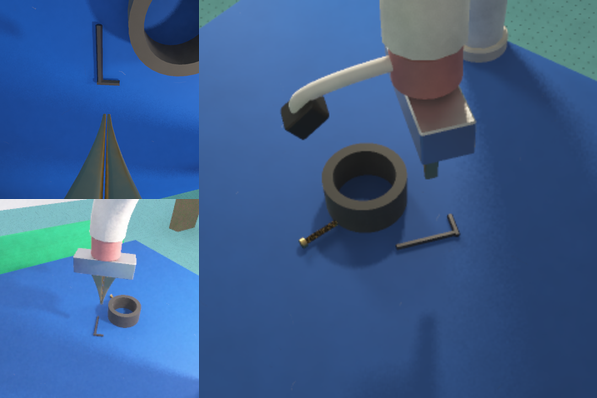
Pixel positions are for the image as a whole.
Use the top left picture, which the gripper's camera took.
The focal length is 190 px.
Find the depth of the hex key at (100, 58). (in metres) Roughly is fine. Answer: It's about 0.23 m away.
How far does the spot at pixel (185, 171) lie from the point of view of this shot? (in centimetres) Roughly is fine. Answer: Looks like 37 cm.
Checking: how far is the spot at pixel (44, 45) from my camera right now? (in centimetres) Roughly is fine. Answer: 23 cm.
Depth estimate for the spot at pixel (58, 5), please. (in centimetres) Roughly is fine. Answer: Maybe 21 cm.
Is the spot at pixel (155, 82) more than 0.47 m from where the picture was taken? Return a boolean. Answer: false
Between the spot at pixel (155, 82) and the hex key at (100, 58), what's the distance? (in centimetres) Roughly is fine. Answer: Roughly 8 cm in a straight line.
